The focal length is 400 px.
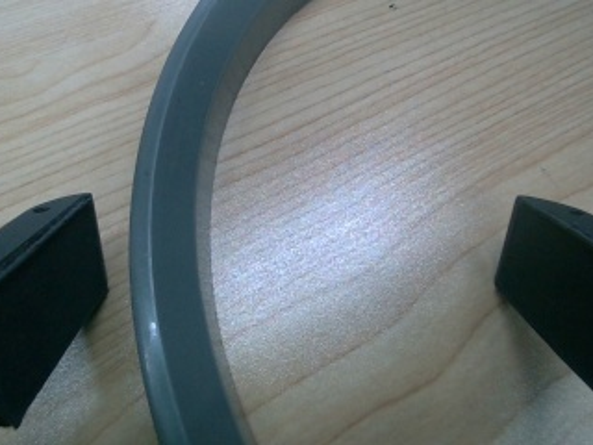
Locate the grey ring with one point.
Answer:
(173, 241)

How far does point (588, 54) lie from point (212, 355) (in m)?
0.14

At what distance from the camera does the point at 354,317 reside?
0.10 metres

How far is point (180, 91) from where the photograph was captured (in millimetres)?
90

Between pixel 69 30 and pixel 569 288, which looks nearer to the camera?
pixel 569 288

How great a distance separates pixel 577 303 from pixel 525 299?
1.2cm

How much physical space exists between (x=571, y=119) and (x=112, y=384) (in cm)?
14.2

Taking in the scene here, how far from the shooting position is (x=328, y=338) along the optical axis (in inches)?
3.64

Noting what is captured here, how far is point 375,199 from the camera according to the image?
0.11m

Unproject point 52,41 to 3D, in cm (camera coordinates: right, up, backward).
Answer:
(-7.6, 5.6, -12.1)

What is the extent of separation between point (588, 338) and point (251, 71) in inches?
4.09

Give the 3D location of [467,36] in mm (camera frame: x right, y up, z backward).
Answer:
(55, 60, -131)

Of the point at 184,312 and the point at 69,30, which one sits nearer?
the point at 184,312

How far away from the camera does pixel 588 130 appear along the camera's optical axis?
12.0 centimetres

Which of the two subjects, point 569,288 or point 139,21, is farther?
point 139,21

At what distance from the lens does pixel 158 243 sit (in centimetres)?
7.6

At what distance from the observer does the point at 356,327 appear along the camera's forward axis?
94 millimetres

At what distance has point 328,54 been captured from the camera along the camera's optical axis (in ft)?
0.41
